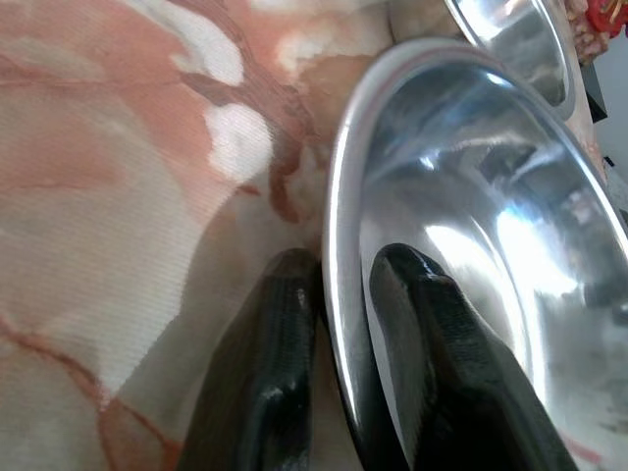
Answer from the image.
Estimate how far from the lens the smaller steel bowl at (x=514, y=33) is. (in centimeters) Tell me briefly. -> 22.5 centimetres.
What's the distance to the point at (x=234, y=103) from the camera position (centimeters)? Tell me briefly. -> It's 12.6 centimetres away.
Checking: how far is the point at (x=563, y=130) from my camera right now (centimeters)? Tell me briefly. -> Somewhere near 15.8 centimetres.
I need the actual distance from the marble table at (x=127, y=148) to the smaller steel bowl at (x=514, y=33), not the on-screen one. (in centimeters) Tell me briefly. -> 22.3 centimetres or so.
Find the depth of the large steel bowl at (x=471, y=245). (in centimeters) Tell me briefly. -> It's 17.0 centimetres away.
Give me the range from the camera to the point at (x=430, y=110). (in centimeters) Tell me briefly. -> Looks like 13.7 centimetres.
how far away is the marble table at (x=127, y=148) from the camera in this shot
(in centimeters) Tell me briefly. -> About 9.9 centimetres.
